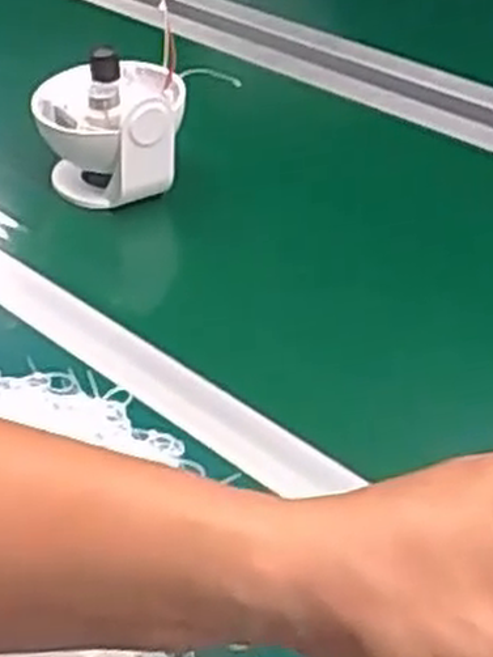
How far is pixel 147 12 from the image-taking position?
1.183 m

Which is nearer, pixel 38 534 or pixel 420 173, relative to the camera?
pixel 38 534

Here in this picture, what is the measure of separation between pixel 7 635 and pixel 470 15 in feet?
4.660

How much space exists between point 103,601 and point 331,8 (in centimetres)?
143.1

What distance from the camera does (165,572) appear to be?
0.338 m

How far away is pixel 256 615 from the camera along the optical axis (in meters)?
0.337

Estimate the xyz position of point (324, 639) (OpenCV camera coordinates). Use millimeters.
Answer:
(23, 94, 331)

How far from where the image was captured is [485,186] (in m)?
0.894

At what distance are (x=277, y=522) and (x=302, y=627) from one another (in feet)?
0.104

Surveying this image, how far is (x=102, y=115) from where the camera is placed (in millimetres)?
734

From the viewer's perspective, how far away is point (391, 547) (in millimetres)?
323

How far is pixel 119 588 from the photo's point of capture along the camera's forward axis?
1.125 feet

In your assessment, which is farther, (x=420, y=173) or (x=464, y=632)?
(x=420, y=173)

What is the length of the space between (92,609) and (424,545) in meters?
0.111

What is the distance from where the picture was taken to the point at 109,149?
2.473ft

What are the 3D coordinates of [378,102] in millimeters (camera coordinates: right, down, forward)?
(129, -221, 989)

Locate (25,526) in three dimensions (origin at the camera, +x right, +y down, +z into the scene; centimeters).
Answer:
(-7.3, 6.4, 34.0)

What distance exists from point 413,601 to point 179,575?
7.3cm

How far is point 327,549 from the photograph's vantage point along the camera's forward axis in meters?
0.327

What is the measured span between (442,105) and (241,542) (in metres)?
0.762
